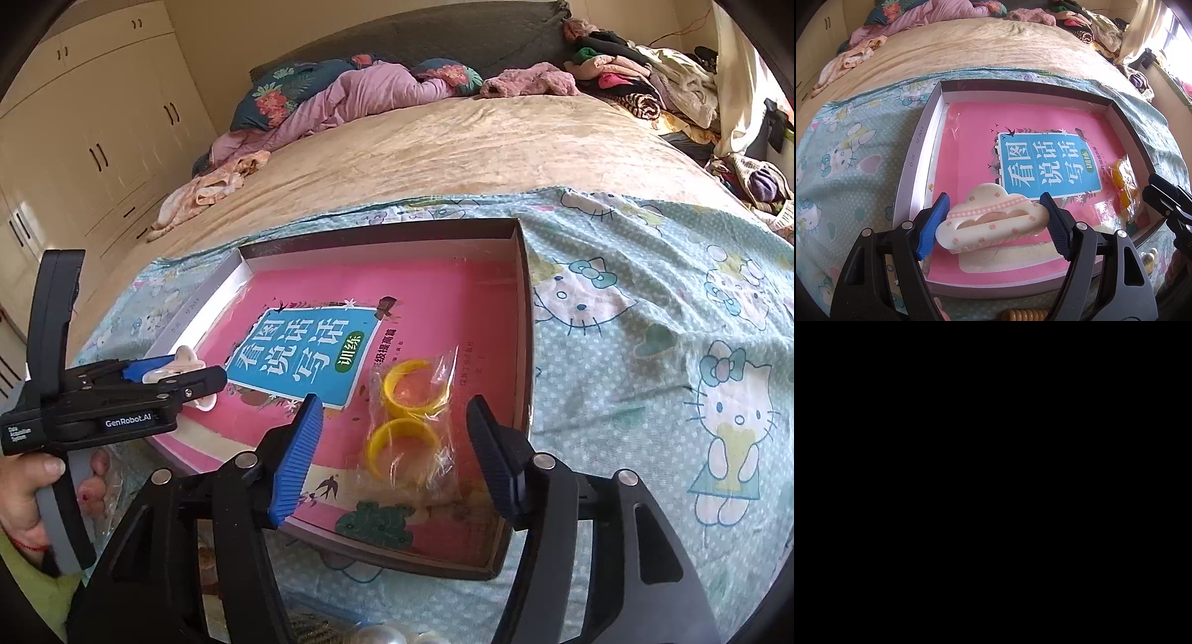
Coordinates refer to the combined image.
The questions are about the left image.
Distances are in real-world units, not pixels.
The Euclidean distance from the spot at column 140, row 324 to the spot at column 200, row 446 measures 307mm.
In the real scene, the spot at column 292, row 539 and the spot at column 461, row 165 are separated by 488mm, point to point.
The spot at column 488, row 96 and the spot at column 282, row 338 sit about 1233mm from each other.
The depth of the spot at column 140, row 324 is 343mm.
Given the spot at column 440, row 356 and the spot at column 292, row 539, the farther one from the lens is the spot at column 440, row 356.
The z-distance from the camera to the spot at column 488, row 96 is 914mm.
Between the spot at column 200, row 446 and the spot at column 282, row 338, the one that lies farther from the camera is the spot at column 282, row 338.
